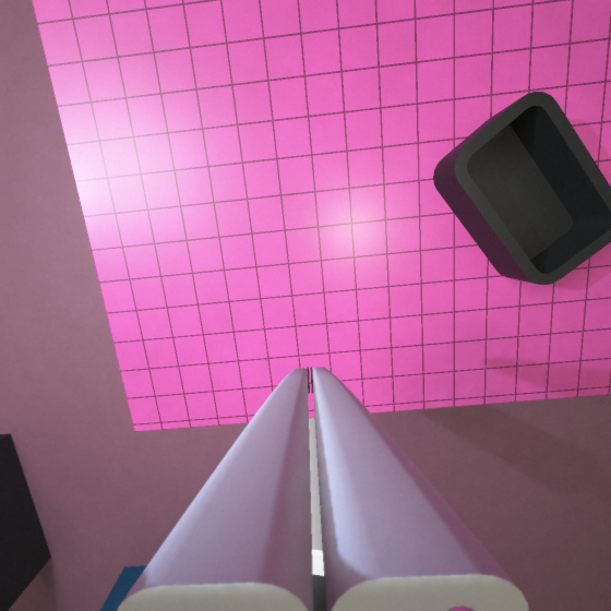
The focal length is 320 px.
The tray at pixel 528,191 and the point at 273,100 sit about 19.2cm from each other.
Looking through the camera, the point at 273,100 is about 22.2cm away.
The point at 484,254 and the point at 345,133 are 13.7cm apart.
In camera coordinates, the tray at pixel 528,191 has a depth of 22.8cm.
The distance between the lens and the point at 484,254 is 24.1cm.
